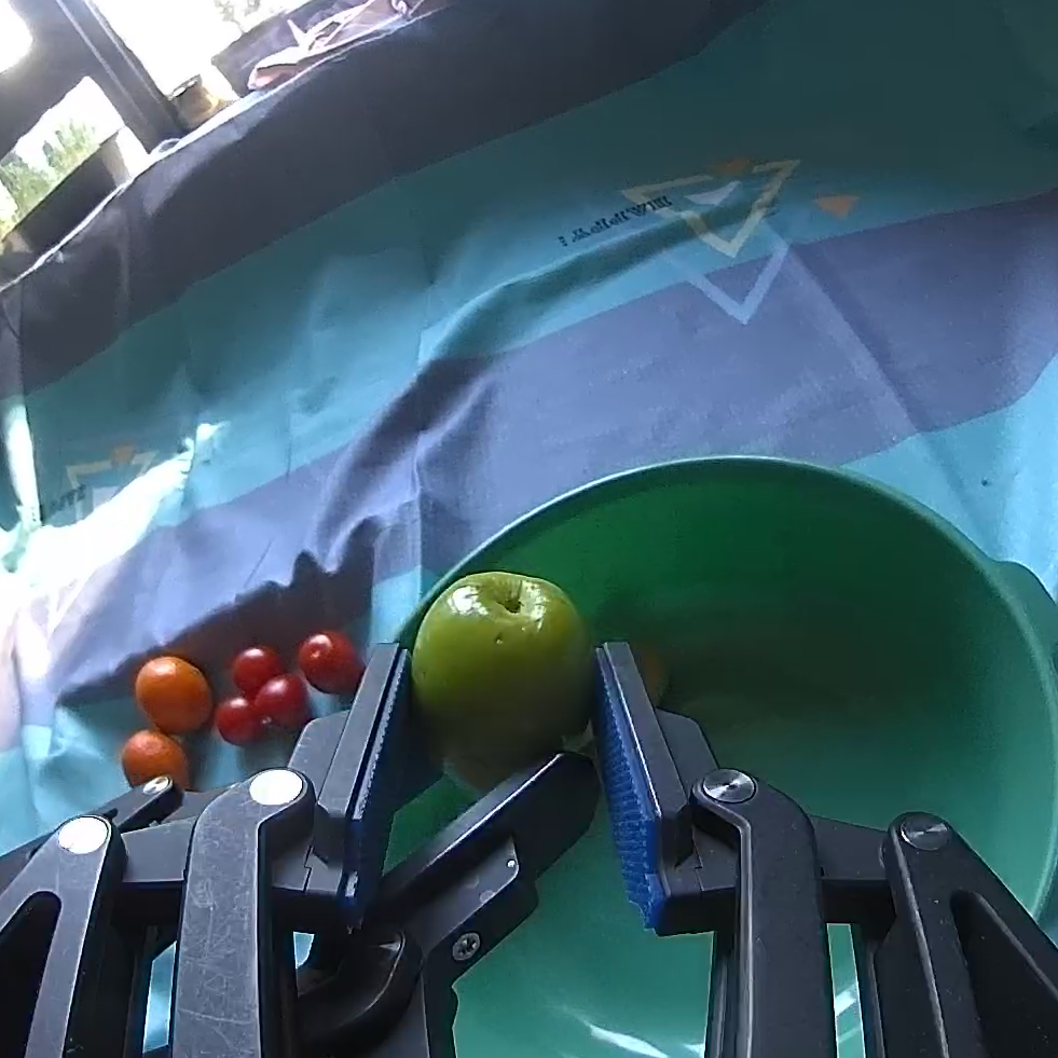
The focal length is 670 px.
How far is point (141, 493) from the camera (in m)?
0.523
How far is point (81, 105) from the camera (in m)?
0.908
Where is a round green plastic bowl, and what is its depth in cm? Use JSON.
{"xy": [853, 655], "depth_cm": 19.8}
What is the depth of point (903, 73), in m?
0.359
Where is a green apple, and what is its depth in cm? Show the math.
Position in the image: (499, 649)
Endpoints: (420, 708), (585, 627)
Apparent size = √((585 - 420)² + (708 - 627)²) = 184 px
Physical size ≈ 3.1 cm
Distance from the camera = focal length × physical size / apparent size = 670 × 3.1 / 184 = 11.3 cm
